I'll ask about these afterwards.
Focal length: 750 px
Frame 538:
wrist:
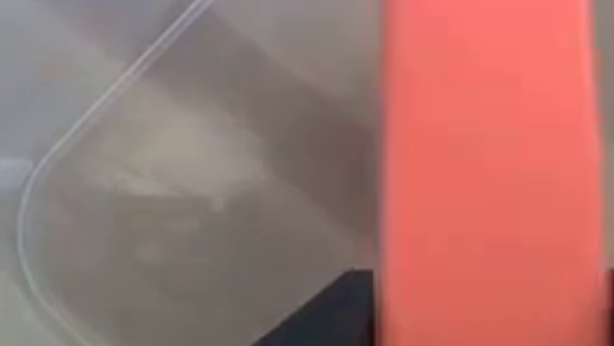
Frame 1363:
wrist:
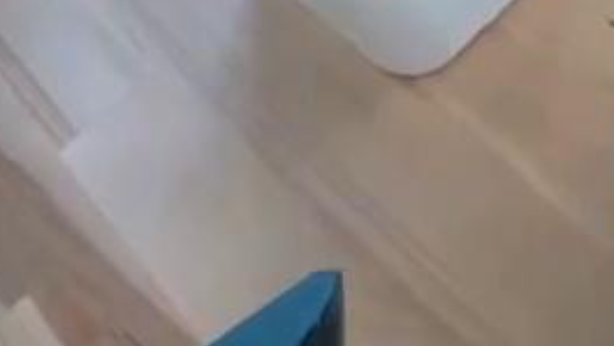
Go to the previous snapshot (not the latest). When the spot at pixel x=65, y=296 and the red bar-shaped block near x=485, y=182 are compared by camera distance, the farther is the spot at pixel x=65, y=296.
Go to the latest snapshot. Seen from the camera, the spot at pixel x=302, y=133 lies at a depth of 330 millimetres.
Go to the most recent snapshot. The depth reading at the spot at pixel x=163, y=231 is 330 millimetres.
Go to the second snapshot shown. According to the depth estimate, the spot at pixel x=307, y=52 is 347 millimetres from the camera.
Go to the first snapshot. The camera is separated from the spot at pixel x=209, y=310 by 145 millimetres.
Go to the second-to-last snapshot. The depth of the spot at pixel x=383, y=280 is 98 millimetres.
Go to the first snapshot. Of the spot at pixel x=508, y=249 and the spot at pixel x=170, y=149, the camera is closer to the spot at pixel x=508, y=249.
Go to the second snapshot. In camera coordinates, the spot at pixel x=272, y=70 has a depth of 348 millimetres.
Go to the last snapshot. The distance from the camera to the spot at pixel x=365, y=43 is 317 millimetres.
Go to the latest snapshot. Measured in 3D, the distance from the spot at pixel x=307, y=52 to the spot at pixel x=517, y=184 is 116 millimetres.
